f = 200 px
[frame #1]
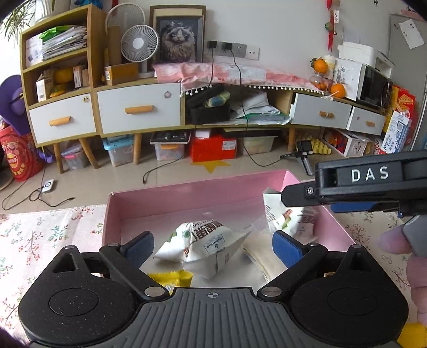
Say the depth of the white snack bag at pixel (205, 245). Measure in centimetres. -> 17.1
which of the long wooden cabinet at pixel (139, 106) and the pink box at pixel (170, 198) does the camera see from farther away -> long wooden cabinet
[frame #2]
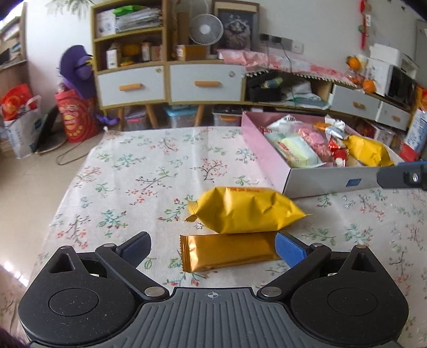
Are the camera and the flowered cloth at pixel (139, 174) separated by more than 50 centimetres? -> No.
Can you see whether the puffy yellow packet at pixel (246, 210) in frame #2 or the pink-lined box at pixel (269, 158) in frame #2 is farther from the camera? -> pink-lined box
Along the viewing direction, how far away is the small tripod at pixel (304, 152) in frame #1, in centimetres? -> 92.5
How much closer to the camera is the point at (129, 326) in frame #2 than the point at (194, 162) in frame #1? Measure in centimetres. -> 95.1
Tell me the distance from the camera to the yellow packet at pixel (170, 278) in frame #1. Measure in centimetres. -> 16.0
